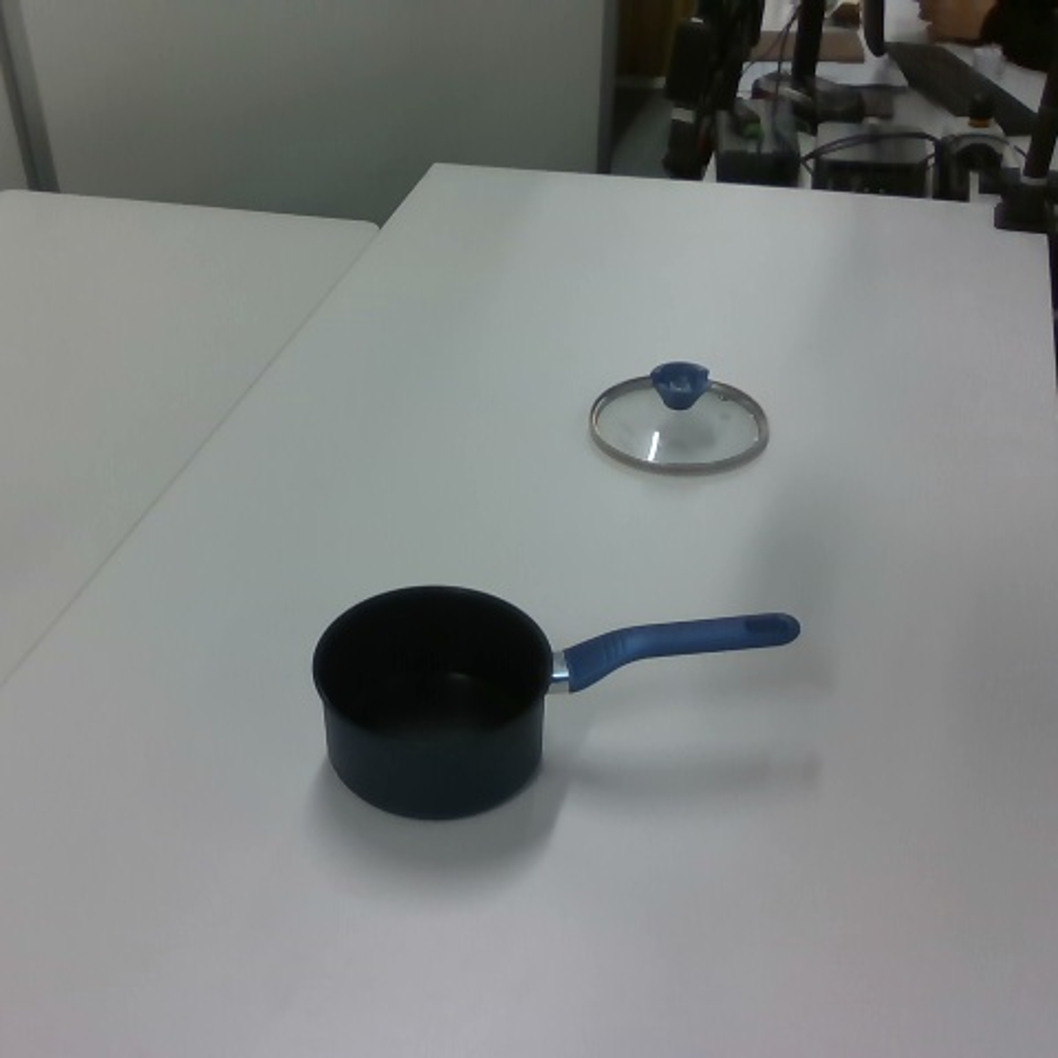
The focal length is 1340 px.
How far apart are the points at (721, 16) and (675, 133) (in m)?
0.089
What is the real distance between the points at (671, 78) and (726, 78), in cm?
12.2
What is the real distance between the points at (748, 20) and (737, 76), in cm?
6.8
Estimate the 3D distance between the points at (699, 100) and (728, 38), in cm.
5.4
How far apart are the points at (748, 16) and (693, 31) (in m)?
0.078
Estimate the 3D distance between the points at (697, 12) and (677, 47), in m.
0.036
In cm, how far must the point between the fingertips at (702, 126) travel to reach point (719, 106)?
4.3
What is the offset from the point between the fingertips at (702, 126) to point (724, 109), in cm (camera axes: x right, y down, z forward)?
2.5, -2.2, 2.7
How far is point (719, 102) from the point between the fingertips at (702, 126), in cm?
4.3
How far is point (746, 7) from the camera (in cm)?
103.1
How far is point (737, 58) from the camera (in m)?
1.077
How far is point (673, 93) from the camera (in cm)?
99.8
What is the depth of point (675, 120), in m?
1.026
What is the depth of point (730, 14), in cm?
100.0
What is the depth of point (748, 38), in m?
1.045
